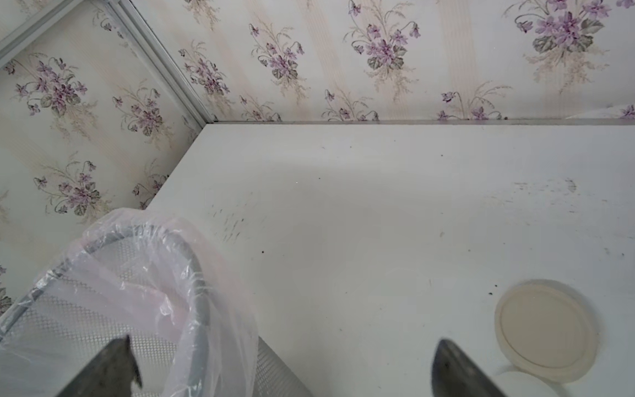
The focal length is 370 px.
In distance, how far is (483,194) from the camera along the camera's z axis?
515mm

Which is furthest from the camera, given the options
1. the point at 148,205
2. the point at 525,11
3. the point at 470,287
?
the point at 148,205

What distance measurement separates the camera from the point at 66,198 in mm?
708

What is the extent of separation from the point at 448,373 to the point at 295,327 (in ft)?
1.428

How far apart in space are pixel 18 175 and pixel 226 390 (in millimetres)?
666

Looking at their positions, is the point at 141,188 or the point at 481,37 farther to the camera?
the point at 141,188

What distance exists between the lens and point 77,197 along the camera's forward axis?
2.380 ft

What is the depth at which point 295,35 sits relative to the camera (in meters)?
0.647

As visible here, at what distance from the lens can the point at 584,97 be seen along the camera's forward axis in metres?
0.538

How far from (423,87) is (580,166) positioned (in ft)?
0.796

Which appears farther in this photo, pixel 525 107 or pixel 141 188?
pixel 141 188

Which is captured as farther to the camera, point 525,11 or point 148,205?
point 148,205

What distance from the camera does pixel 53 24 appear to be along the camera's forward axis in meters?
0.627

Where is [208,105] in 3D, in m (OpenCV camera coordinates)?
(-0.280, -0.224, 0.902)

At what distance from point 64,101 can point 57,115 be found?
0.030 m

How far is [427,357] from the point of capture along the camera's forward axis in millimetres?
432

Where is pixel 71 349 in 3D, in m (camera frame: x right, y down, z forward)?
(-0.224, 0.126, 0.331)

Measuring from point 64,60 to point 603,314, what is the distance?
883mm

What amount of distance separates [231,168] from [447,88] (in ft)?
1.427

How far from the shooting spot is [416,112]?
67.3 centimetres

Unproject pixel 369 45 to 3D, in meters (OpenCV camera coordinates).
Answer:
(0.086, -0.241, 0.609)

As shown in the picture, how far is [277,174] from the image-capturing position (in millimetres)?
694

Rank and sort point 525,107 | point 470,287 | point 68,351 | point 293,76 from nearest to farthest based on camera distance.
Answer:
point 68,351
point 470,287
point 525,107
point 293,76
